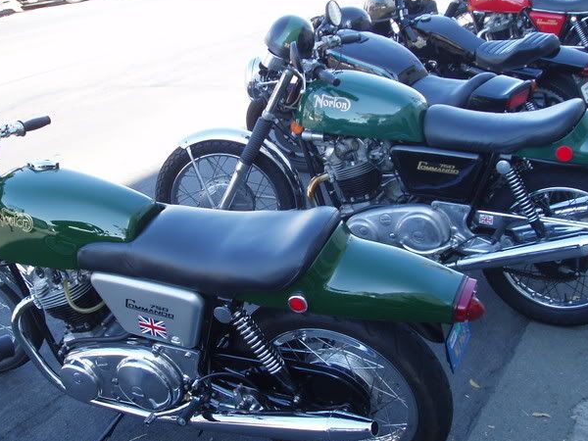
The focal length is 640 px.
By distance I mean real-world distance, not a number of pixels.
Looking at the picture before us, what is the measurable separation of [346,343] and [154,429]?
1.09 m

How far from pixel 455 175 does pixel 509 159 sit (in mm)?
268

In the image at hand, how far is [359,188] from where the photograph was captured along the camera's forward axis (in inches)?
141

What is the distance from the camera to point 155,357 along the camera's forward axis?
2.32 m

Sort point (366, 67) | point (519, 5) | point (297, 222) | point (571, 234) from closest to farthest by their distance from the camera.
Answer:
point (297, 222) < point (571, 234) < point (366, 67) < point (519, 5)

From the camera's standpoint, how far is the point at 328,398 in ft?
7.89

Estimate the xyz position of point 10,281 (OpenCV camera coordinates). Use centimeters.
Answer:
(-124, 27, 277)

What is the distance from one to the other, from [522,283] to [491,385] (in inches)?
28.6

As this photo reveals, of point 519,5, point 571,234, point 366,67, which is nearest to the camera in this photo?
point 571,234

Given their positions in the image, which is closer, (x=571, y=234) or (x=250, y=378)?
(x=250, y=378)

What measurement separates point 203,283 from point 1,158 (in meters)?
4.79

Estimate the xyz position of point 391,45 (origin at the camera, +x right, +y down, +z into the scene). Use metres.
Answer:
(0.62, -1.11, 4.13)

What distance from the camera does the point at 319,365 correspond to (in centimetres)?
236

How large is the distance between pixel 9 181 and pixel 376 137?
1834mm

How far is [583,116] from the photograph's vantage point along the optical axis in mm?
3208

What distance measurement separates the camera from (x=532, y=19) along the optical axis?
6863mm

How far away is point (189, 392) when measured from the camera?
2.37 meters

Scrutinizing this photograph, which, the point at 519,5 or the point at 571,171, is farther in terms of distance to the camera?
the point at 519,5

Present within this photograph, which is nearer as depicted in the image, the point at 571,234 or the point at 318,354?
the point at 318,354

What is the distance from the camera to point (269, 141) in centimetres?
395

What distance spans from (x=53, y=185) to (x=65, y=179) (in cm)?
5

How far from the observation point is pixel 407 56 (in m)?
4.06

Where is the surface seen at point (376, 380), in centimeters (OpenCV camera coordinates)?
(30, 59, 236)
